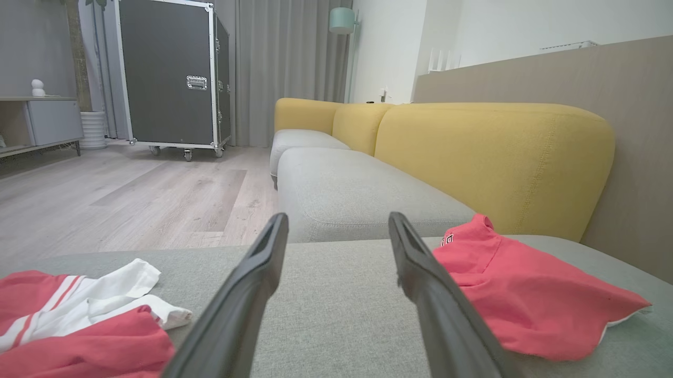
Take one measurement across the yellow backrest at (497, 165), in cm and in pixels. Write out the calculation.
Real size ≈ 109.1 cm
Edge pixels: (375, 153), (606, 177)
Apparent size = √((606 - 375)² + (177 - 153)²) = 232 px
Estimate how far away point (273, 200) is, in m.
1.639
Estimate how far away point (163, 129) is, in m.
2.185
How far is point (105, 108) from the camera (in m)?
2.872
